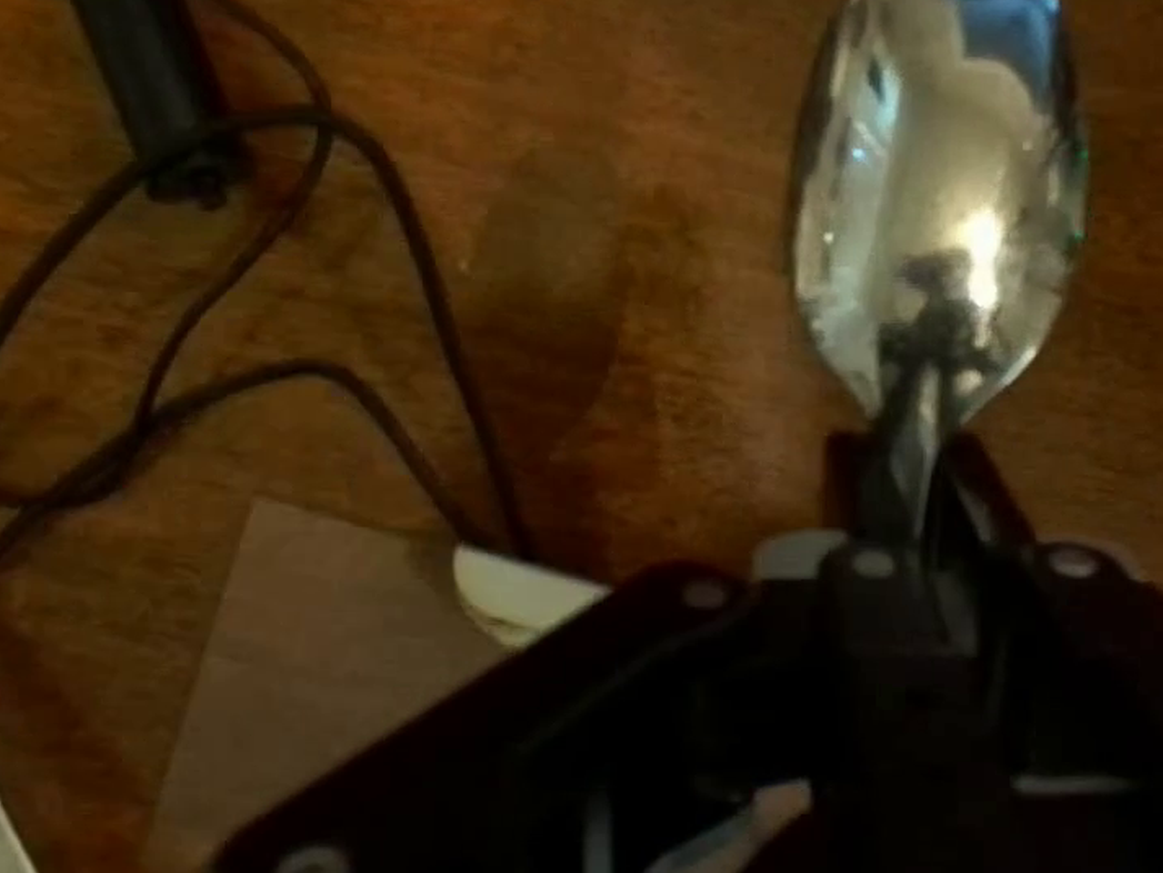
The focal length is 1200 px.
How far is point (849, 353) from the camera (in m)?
0.158
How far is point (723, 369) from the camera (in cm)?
29.1
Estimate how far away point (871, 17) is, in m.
0.157
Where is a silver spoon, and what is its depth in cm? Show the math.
Position in the image: (943, 155)
Edges: (791, 245), (1075, 251)
Size in pixels = √((1075 - 791)² + (251 - 245)²) = 284 px
True size ≈ 3.7 cm
Distance from the camera = focal length × true size / size in pixels = 1200 × 3.7 / 284 = 15.6 cm
